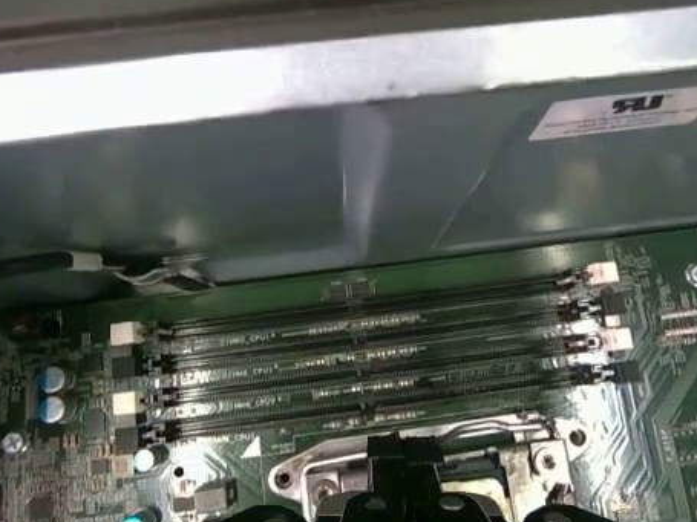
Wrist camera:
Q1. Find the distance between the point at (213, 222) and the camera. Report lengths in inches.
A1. About 5.8 in from the camera.

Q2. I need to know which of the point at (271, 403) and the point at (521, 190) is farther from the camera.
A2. The point at (271, 403) is the farther one.

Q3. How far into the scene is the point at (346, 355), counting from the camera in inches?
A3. Approximately 7.9 in.

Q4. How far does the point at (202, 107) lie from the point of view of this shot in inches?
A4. The point at (202, 107) sits about 2.2 in away.

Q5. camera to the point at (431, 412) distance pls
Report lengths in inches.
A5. It's 7.8 in away.

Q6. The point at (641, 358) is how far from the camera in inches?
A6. The camera is 8.0 in from the point at (641, 358).

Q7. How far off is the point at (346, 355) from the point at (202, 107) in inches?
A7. Just about 5.9 in.

